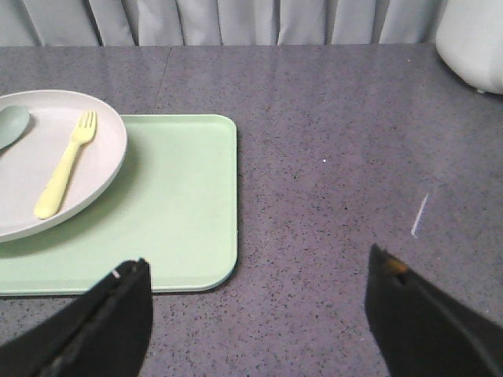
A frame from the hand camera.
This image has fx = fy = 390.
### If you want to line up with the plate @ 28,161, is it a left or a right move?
Left, no doubt.

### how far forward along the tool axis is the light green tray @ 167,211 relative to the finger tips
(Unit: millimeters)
The light green tray @ 167,211: 271 millimeters.

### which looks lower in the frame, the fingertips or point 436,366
Point 436,366 is lower in the frame.

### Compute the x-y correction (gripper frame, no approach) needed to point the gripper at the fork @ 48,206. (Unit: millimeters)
To center the fork @ 48,206 on the tool axis, the gripper moves 214 millimeters to the left and 98 millimeters down.

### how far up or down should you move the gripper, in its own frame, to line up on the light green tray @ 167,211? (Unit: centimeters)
Go 10.4 centimeters down.

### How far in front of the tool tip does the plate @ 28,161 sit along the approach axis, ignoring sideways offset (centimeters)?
34.2 centimeters from the fingertips.

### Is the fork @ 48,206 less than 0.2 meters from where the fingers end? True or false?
False.

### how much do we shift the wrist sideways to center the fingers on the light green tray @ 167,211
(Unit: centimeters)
About 9.1 centimeters to the left.

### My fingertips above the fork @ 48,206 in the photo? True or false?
False.

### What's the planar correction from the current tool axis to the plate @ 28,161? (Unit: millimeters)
You'd move 268 millimeters to the left and 72 millimeters down.

